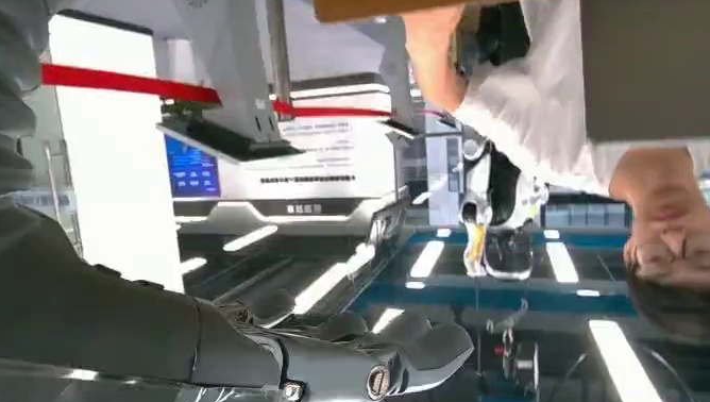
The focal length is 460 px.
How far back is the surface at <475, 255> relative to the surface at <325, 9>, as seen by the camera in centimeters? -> ~181 centimeters
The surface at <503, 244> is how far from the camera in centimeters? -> ~225 centimeters
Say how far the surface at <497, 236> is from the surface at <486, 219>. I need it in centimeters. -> ~30 centimeters
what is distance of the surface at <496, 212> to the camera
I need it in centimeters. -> ~208 centimeters
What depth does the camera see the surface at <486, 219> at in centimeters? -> ~199 centimeters
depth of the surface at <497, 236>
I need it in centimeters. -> ~224 centimeters
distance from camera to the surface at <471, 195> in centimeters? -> ~196 centimeters
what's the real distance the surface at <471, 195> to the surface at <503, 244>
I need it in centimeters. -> ~44 centimeters
